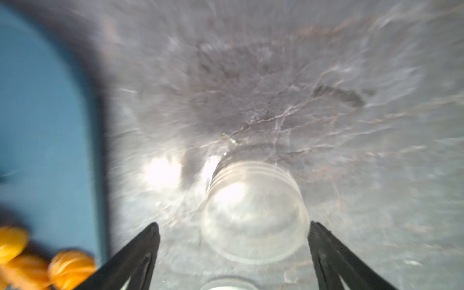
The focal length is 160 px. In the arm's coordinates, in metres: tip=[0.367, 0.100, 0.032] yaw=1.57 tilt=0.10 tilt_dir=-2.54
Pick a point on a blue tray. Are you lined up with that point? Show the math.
Blue tray: at (50, 132)
Spot straight below the gripper: (235, 208)
Error right in the picture: about -0.109 m
Error up in the picture: about 0.051 m
Picture right, in the arm's axes = (cos(yaw), sin(yaw)) = (cos(1.57), sin(1.57)) = (0.001, 1.000)
Picture up, in the arm's axes = (-sin(yaw), cos(yaw)) = (-1.000, 0.001)
Move = error right * picture right + error up * picture up = -0.109 * (0.001, 1.000) + 0.051 * (-1.000, 0.001) = (-0.051, -0.109) m
Goal = tip + move = (0.367, 0.100) + (-0.051, -0.109) = (0.316, -0.009) m
Distance to move = sqrt((-0.051)^2 + (-0.109)^2) = 0.120 m
Lined up (within 0.02 m)? 0.120 >= 0.02, so no
